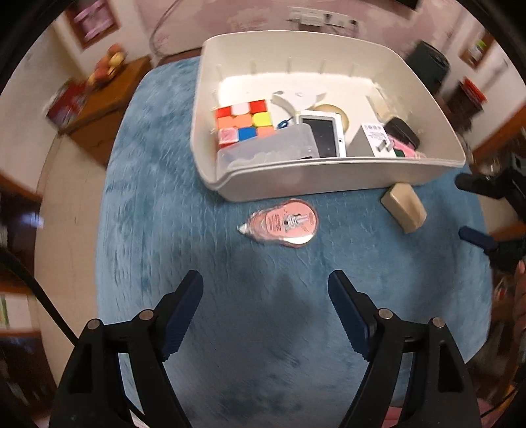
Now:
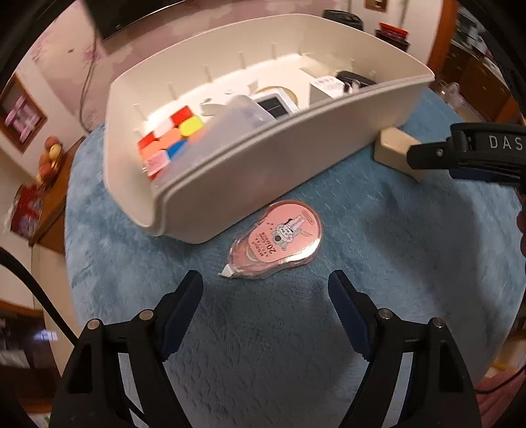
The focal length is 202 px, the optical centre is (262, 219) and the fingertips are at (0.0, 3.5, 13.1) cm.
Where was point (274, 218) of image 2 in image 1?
[289, 208]
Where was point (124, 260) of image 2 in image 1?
[166, 188]
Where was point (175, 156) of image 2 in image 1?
[244, 140]
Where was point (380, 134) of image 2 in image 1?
[394, 186]
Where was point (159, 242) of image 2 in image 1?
[201, 186]
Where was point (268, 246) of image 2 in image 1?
[277, 225]
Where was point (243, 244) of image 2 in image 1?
[261, 216]
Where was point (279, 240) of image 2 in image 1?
[286, 224]
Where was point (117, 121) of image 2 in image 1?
[204, 80]
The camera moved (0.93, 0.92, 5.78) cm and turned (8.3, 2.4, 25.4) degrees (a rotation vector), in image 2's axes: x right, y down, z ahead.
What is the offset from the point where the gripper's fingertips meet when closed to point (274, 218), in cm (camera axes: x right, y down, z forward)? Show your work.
Match in image 1: (289, 208)
Lens distortion: small
Without the rotation = (289, 208) rotated by (-8.3, -2.4, -25.4) degrees = (280, 228)
Parallax in y = 228 - 218 = 10 px
Pixels from centre = 228 - 219 = 9 px
Depth = (focal length × move down - pixels from centre × move ahead) / parallax = (202 × 0.92 - 9 × 5.78) / 10 = (185.84 - 52.02) / 10 = 133.82 / 10 = 13.4 cm
Right of the camera = (x - centre x) × depth / focal length = (274 - 262) × 13.4 / 202 = 0.8 cm
Down from the camera = (y - centre y) × depth / focal length = (218 - 219) × 13.4 / 202 = -0.1 cm
Offset = (right, down, depth) - fingertips = (0.8, -0.1, 13.4) - (0.0, 3.5, 13.1) = (0.8, -3.6, 0.3) cm
Between the fingers? no
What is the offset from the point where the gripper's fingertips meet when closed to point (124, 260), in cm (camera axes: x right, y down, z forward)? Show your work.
Match in image 1: (166, 188)
Lens distortion: too large to triangulate
Depth by eye ≈ 15.6 cm
Right of the camera ≈ -13.1 cm
Down from the camera ≈ 3.8 cm
Offset = (right, down, depth) - fingertips = (-13.1, 3.8, 15.6) - (0.0, 3.5, 13.1) = (-13.1, 0.3, 2.5) cm
Between the fingers? no
